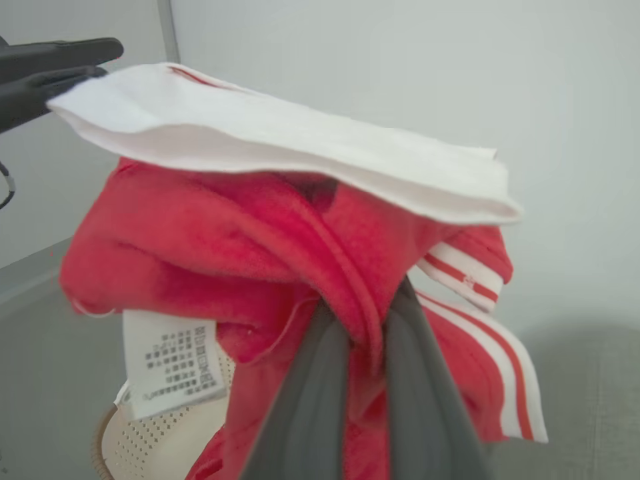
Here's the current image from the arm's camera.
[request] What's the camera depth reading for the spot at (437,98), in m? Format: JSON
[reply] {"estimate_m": 0.468}
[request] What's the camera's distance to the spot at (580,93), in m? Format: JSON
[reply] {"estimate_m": 0.363}
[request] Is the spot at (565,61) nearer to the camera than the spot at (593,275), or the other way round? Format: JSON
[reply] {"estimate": "spot at (565,61)"}
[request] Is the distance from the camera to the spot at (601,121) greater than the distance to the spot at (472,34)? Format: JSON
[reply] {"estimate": false}
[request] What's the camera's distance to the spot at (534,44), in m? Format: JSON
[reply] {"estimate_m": 0.380}
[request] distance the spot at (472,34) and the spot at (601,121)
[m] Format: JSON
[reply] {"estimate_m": 0.203}
